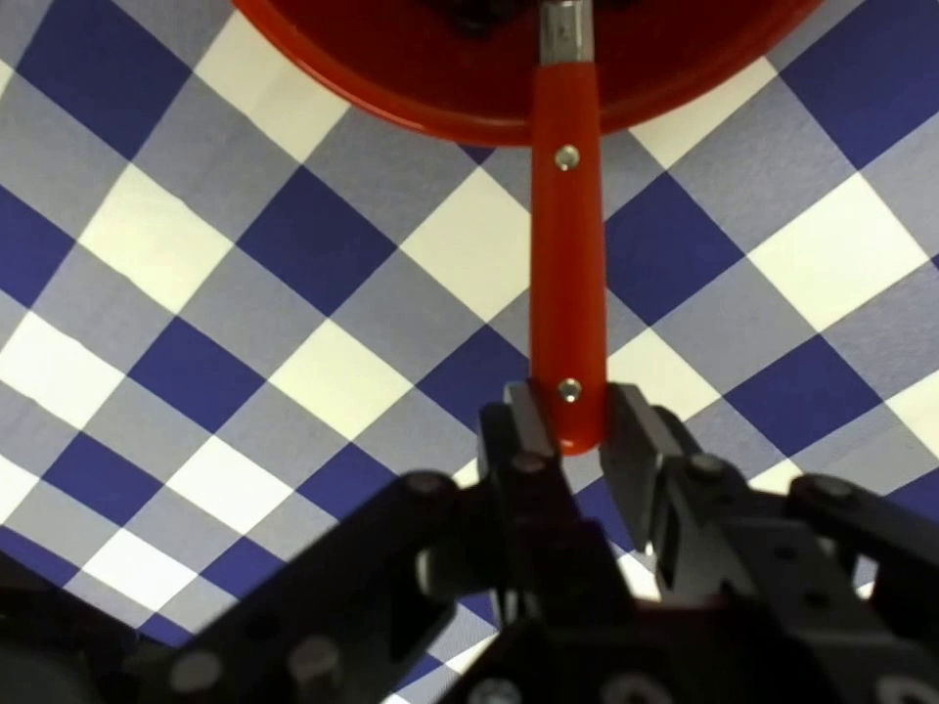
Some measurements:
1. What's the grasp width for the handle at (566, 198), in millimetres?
17 mm
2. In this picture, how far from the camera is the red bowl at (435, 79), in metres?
0.182 m
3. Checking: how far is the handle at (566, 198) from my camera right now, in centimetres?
16.0 cm
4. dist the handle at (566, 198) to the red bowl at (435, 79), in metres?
0.051 m
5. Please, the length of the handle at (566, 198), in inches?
3.5 in
